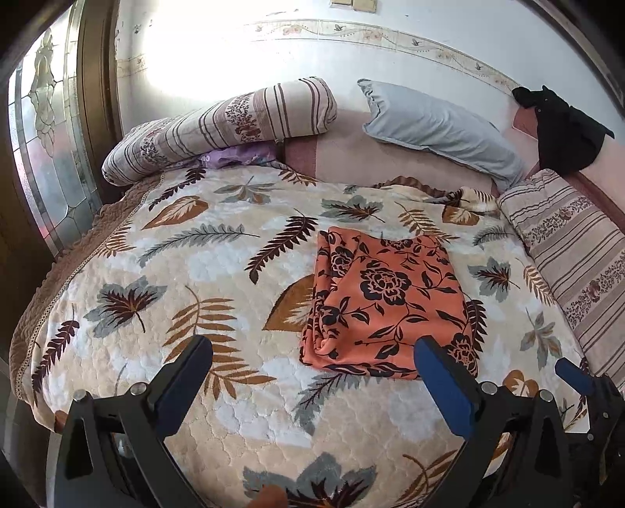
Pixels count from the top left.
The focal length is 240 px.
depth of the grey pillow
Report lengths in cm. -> 52.2 centimeters
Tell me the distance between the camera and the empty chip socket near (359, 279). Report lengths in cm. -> I don't see the empty chip socket anywhere in the frame.
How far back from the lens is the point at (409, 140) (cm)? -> 55.7 centimeters
